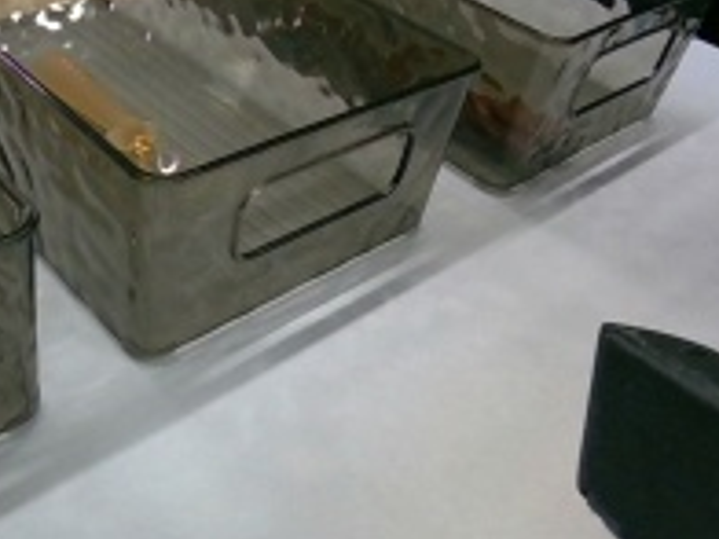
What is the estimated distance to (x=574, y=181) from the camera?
0.411 metres

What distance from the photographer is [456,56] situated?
31.3 centimetres

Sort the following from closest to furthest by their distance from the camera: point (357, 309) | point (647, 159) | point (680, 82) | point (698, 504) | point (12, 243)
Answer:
1. point (698, 504)
2. point (12, 243)
3. point (357, 309)
4. point (647, 159)
5. point (680, 82)

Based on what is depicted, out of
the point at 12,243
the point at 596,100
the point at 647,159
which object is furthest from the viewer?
the point at 647,159

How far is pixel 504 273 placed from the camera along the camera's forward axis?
344 mm

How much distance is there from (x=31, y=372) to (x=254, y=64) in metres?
0.222

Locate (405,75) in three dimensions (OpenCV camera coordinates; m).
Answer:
(0.017, -0.078, 0.332)

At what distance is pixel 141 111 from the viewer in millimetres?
381

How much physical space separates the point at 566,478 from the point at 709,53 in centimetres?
39.4

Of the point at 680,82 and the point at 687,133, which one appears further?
the point at 680,82

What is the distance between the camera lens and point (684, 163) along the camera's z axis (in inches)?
17.64

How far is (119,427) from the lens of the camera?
242mm

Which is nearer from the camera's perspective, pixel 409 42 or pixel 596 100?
pixel 409 42

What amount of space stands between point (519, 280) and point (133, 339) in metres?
0.163

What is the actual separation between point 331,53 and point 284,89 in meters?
0.039

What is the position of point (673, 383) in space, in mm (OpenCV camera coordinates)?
(31, 12, 85)

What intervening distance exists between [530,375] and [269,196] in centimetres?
13.1

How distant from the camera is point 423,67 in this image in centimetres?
32.5

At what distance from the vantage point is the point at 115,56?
1.364 feet

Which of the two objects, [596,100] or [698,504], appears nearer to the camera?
[698,504]

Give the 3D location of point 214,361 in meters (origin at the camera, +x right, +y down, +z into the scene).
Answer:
(-0.050, 0.032, 0.271)

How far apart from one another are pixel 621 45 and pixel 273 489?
260 mm

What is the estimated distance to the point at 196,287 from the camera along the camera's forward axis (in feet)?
0.843
